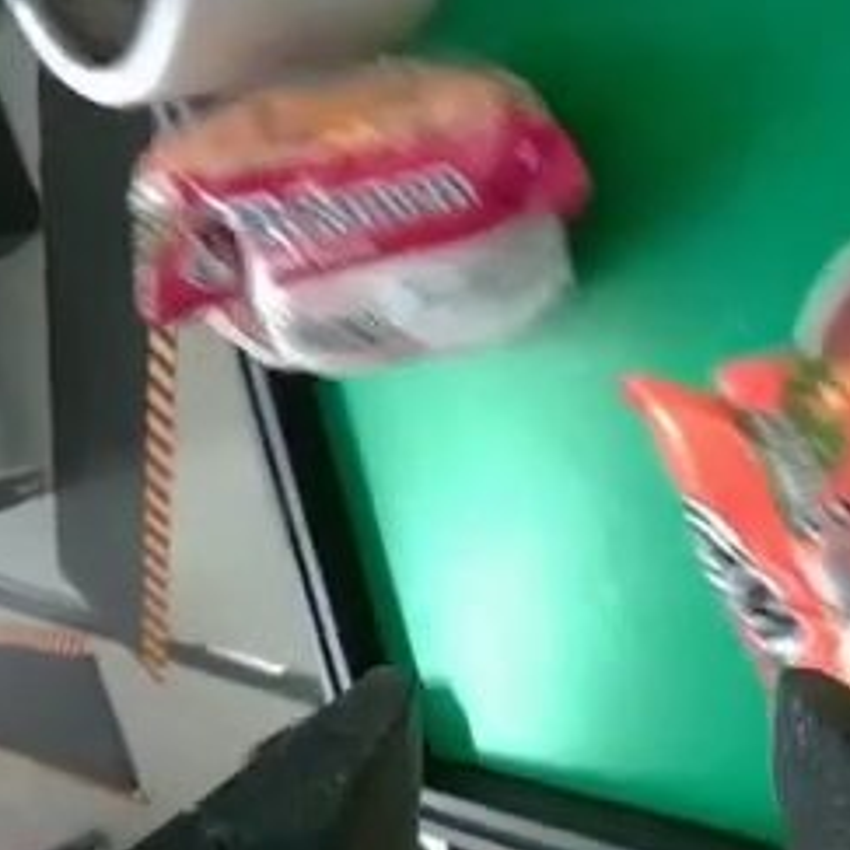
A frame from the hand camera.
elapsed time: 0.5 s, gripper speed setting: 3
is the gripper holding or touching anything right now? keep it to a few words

nothing clearly held

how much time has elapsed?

0.5 seconds have elapsed.

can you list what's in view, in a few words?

shiny food packets, white rounded object, green surface, gripper tips, striped tape

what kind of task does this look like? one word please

sorting

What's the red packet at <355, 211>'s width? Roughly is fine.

6 cm or so.

